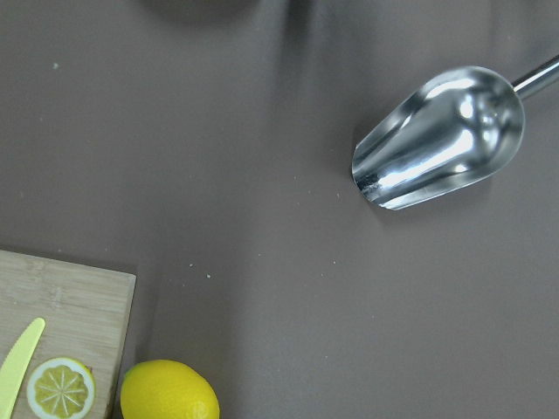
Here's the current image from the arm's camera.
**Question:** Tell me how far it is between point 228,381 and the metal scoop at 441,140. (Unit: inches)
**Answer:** around 11.7 inches

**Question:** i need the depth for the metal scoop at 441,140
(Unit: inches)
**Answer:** around 14.3 inches

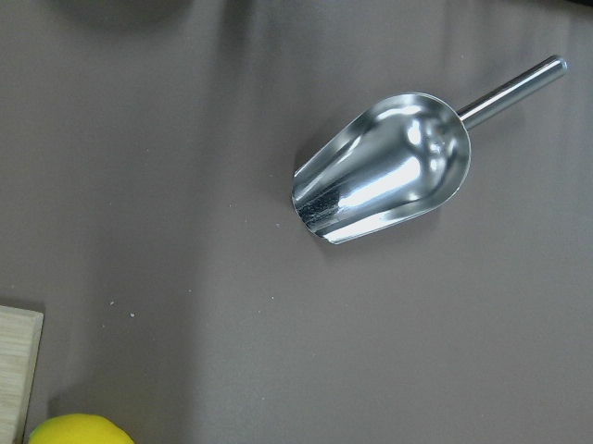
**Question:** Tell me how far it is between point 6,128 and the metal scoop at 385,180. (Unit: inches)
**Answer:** around 12.5 inches

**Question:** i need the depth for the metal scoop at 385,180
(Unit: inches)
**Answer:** around 14.0 inches

